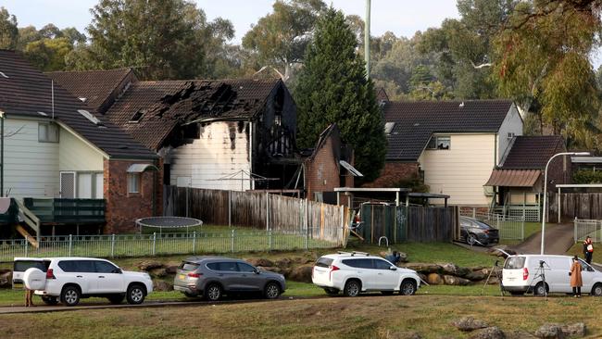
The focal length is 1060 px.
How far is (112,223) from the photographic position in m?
47.8

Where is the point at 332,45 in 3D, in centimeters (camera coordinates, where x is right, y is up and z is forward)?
(194, 773, 6644)

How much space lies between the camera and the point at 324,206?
49.2 meters

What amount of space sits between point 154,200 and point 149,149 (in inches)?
107

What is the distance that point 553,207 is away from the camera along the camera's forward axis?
73.5m

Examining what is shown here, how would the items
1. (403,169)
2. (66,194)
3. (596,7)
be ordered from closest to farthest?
(596,7)
(66,194)
(403,169)

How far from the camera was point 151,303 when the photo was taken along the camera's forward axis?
34.3 meters

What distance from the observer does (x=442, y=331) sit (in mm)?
30547

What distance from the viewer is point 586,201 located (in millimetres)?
72188

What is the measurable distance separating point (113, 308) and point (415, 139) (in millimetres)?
47627

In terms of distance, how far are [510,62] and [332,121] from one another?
127 feet

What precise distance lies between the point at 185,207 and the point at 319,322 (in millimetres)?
25293

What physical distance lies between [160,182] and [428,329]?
25.0 meters

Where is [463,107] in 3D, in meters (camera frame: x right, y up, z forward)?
(12.10, 4.58, 79.12)

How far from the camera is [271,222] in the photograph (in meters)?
51.1

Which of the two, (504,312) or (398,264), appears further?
(398,264)

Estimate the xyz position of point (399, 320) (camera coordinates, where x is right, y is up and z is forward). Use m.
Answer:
(2.88, -4.42, 31.06)

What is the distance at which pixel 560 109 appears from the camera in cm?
2844

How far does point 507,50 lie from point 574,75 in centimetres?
190

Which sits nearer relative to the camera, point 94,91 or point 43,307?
point 43,307

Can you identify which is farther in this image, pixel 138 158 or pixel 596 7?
pixel 138 158

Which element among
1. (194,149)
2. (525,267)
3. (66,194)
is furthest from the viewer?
(194,149)

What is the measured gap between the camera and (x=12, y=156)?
47.8 metres
